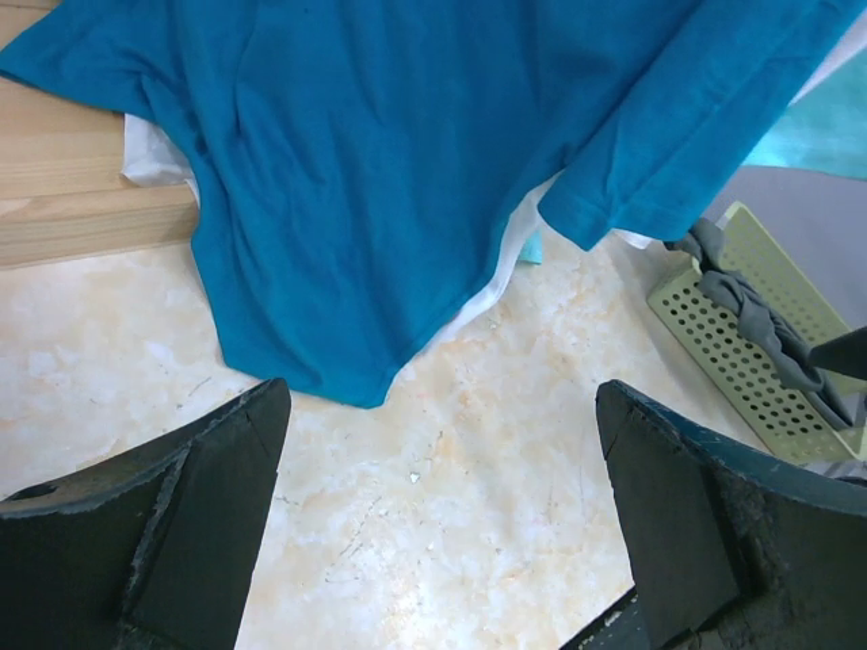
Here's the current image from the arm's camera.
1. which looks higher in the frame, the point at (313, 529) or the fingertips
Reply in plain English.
In the frame, the fingertips appear higher than the point at (313, 529).
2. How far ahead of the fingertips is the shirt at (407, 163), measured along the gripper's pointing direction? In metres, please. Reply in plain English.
Looks like 0.246 m.
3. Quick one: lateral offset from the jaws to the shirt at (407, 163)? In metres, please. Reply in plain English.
Around 0.027 m left.
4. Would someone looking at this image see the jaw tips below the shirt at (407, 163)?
Yes.
